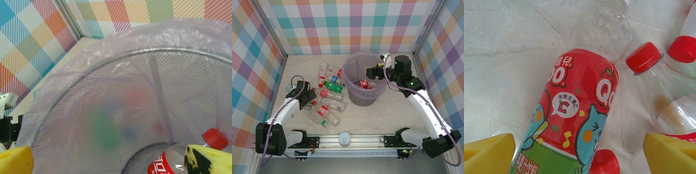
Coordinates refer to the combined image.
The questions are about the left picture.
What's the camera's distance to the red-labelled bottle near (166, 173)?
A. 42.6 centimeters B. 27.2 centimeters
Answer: B
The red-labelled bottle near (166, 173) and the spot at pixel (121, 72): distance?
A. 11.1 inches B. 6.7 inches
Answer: B
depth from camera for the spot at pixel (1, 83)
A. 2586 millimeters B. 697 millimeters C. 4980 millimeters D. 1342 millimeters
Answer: B
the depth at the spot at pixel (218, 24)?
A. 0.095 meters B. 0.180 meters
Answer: B
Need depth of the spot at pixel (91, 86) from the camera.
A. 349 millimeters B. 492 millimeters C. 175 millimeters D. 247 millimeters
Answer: D
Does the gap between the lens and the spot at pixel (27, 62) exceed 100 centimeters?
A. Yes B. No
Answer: B
